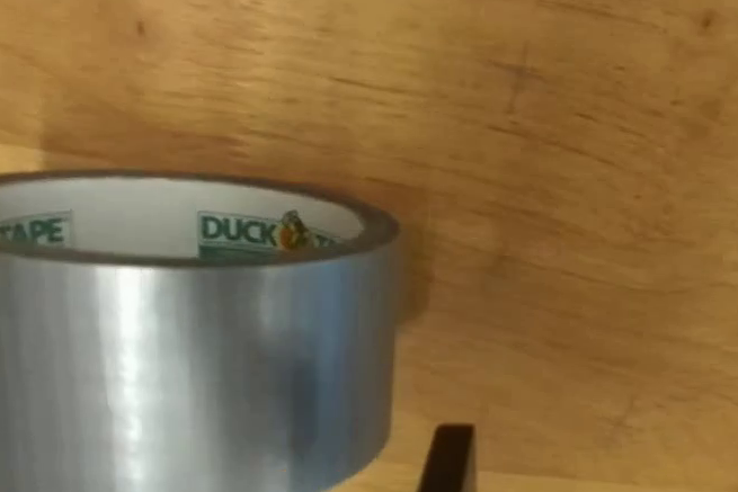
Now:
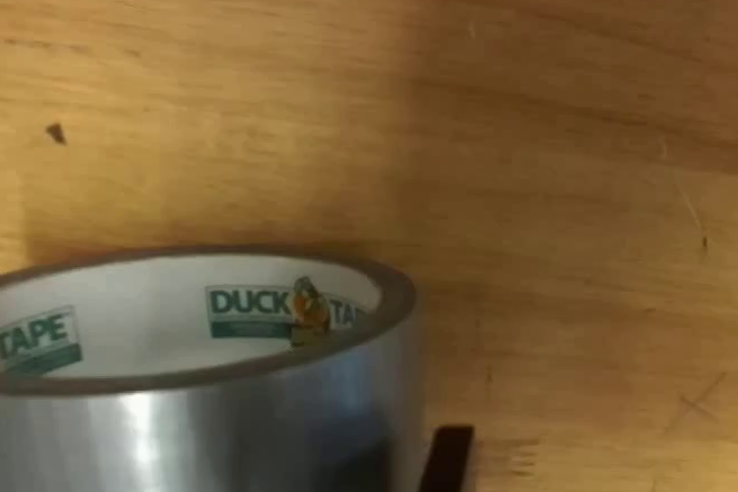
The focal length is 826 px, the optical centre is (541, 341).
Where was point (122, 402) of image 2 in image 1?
moved
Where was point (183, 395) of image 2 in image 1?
moved
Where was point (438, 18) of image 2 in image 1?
out of view
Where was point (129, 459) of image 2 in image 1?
moved
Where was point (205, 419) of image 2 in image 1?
moved
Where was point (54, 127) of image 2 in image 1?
out of view
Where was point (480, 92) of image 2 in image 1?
out of view
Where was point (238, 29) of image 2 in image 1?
out of view
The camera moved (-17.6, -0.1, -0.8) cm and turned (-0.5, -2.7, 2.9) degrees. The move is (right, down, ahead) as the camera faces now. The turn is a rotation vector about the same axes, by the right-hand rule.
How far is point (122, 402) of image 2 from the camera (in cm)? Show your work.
Match in image 1: it moved, so can't triangulate
Depth ≈ 12.0 cm
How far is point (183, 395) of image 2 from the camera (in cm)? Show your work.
Match in image 1: it moved, so can't triangulate
Depth ≈ 12.3 cm
